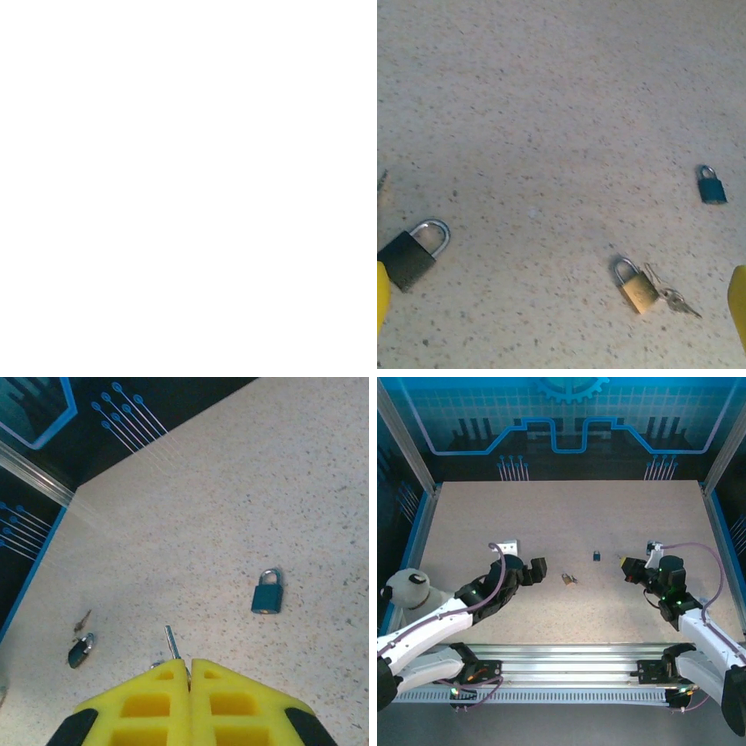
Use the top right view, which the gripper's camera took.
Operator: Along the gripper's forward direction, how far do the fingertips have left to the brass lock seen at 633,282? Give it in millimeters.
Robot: 129 mm.
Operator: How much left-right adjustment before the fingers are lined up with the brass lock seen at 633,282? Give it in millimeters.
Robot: 60 mm right.
